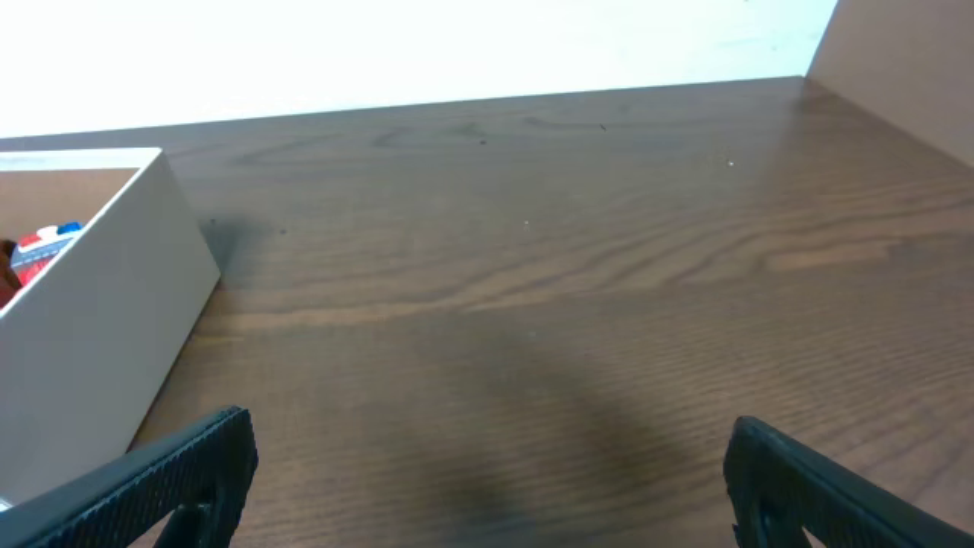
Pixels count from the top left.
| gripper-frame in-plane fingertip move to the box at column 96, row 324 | Left by 0.18 meters; down by 0.05 meters. |
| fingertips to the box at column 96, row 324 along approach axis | 0.13 meters. |
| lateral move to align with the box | Left by 0.18 meters. |
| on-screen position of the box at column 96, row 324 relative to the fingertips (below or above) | Above. |
